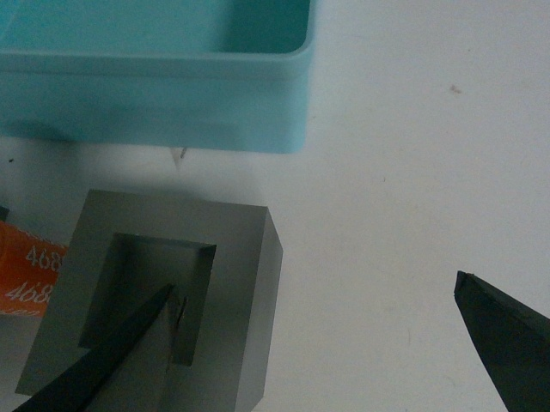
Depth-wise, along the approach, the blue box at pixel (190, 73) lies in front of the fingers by 103 millimetres.
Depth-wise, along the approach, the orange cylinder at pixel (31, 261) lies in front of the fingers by 62 millimetres.
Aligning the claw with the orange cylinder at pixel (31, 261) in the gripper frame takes 134 millimetres left and 41 millimetres down.
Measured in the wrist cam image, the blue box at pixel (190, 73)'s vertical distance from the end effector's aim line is 44 millimetres up.
